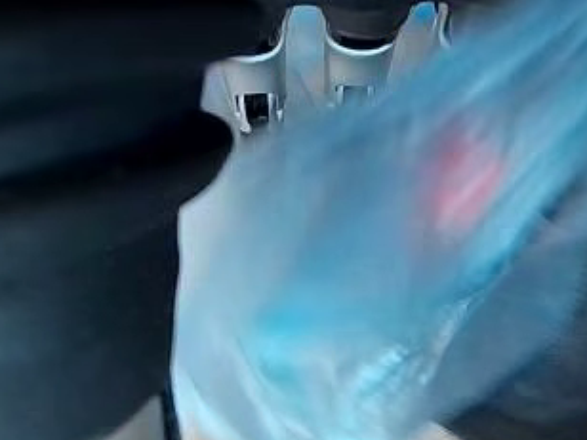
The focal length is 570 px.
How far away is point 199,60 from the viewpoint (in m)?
0.05

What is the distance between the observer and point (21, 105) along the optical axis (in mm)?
45

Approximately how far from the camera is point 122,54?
1.86 inches

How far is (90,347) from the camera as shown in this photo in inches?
2.21

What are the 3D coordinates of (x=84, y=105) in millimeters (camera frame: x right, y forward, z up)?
(-17, 47, 9)

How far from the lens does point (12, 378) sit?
5.4cm

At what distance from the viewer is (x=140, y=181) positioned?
0.168 feet

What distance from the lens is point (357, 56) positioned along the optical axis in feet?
0.47

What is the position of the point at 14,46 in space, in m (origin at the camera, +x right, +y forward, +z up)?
(-0.020, 0.042, 0.013)

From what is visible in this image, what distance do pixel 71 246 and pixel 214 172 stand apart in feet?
0.05

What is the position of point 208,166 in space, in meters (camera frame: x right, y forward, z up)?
(-0.008, 0.057, 0.005)

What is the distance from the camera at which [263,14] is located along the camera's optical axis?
2.33 inches

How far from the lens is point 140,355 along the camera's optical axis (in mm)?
60

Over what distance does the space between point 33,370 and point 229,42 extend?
0.116 feet
